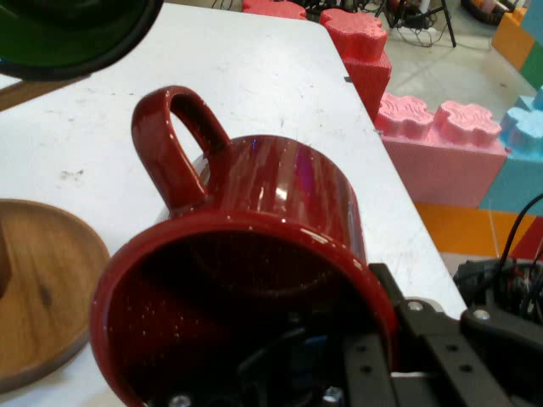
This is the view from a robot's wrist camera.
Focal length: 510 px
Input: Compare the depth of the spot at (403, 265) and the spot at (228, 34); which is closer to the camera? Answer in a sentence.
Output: The spot at (403, 265) is nearer the lens.
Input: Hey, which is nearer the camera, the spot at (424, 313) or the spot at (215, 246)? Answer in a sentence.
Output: The spot at (424, 313) is closest.
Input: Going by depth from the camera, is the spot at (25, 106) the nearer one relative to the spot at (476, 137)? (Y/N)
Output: Y.
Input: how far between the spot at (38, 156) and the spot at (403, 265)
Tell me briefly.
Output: Estimated: 12.8 inches.
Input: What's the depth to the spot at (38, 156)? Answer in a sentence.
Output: The camera is 17.7 inches from the spot at (38, 156).
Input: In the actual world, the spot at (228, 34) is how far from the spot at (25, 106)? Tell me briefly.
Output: Looks like 12.6 inches.
